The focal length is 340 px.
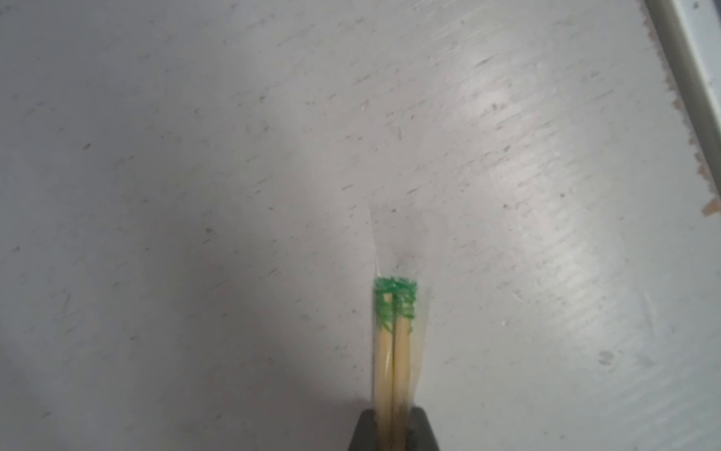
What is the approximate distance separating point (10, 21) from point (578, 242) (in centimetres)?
15.7

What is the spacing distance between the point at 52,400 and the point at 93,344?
0.021m

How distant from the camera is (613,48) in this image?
0.084m

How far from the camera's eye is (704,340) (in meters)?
0.090

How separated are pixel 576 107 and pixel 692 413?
8.7cm

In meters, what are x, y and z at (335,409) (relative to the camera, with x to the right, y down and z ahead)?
(-0.007, 0.049, 0.098)

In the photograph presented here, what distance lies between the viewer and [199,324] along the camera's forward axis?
99mm

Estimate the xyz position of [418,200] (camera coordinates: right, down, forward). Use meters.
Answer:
(0.016, -0.006, 0.091)

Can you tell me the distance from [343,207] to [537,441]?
83 millimetres

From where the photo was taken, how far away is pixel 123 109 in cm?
9.4

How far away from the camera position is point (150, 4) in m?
0.090

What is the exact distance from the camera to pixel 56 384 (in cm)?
10.4

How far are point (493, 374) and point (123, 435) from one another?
0.109 metres

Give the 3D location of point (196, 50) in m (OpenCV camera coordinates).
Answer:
(-0.042, -0.042, 0.091)

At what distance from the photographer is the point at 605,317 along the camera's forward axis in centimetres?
9.2

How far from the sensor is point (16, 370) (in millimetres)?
104

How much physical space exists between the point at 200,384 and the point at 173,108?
72 mm

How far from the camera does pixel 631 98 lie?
85 mm
